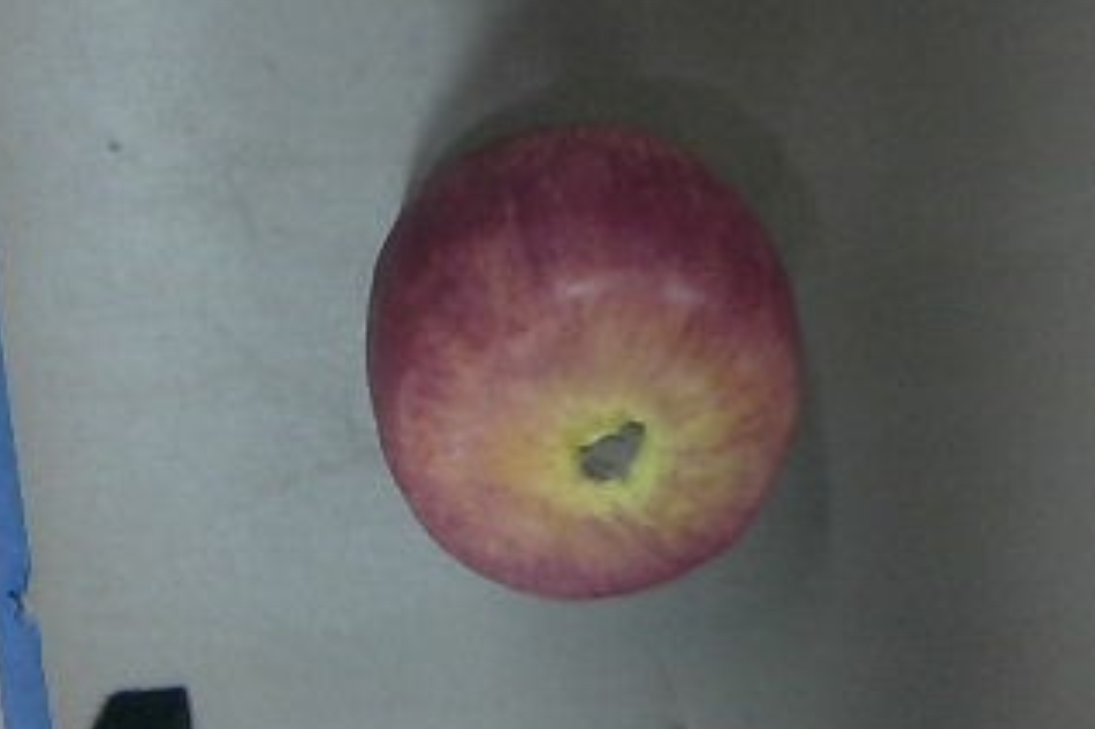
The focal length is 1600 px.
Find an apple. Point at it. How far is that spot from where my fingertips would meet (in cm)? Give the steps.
Where the fingertips would meet: at (672, 719), depth: about 16.0 cm
Apple: at (582, 295), depth: about 24.4 cm
Ahead = object depth - fingertip depth = 24.4 - 16.0 = 8.4 cm
Right of the fingertips: about -0.7 cm
Down from the fingertips: about -3.4 cm
Total distance = sqrt(ahead^2 + right^2 + down^2) = sqrt(8.4^2 + (-0.7)^2 + (-3.4)^2) = 9.1 cm
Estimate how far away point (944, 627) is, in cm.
33.3
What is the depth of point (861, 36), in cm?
29.8
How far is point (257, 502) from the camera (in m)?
0.325
